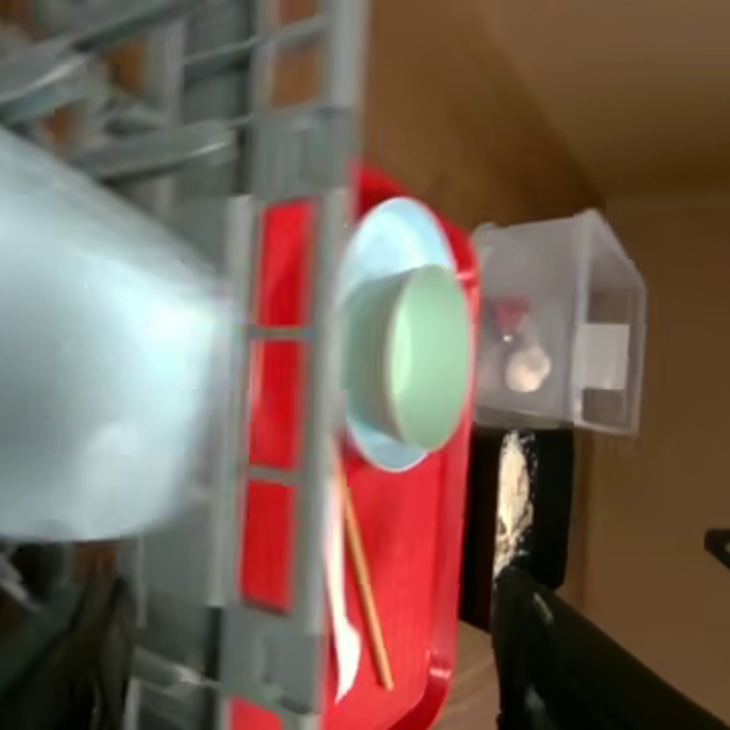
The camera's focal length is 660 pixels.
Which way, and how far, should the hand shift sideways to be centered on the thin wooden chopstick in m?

0.050 right

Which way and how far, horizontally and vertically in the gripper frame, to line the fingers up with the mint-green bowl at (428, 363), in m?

0.081 right / 0.134 down

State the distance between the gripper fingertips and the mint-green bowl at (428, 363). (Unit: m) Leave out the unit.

0.388

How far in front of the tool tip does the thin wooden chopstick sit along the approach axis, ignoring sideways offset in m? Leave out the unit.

0.261

